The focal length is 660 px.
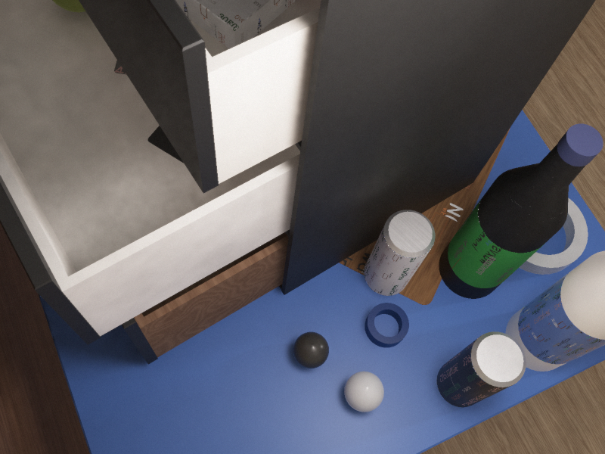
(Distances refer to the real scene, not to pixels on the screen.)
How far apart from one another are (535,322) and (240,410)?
1.075 feet

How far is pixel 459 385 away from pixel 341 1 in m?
0.46

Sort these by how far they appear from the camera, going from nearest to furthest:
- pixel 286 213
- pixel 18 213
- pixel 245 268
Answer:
1. pixel 18 213
2. pixel 286 213
3. pixel 245 268

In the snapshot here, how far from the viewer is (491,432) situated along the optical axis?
1346 millimetres

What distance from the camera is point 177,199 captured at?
0.62 metres

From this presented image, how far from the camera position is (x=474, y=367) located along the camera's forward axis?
24.29 inches

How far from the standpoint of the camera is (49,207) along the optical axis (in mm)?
607

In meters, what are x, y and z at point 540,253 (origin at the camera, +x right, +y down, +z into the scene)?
(0.285, 0.032, 0.787)

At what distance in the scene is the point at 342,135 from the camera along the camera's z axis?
477mm

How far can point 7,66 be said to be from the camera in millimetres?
665

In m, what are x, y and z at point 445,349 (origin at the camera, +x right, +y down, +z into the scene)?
(0.164, 0.142, 0.756)

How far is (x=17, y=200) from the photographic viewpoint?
0.48 metres

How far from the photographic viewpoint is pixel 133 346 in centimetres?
73.2

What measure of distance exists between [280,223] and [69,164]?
0.21 meters

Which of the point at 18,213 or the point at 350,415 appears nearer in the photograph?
the point at 18,213

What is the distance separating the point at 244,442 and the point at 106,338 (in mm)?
192

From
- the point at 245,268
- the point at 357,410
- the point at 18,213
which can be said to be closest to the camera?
the point at 18,213

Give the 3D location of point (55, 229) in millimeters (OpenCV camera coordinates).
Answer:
(-225, 2, 599)

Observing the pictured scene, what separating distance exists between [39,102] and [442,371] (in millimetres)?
506

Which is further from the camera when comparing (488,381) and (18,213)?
(488,381)

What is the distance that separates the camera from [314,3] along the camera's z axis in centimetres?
51.9

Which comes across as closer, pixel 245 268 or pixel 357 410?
pixel 245 268

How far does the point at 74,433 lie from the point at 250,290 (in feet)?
1.48
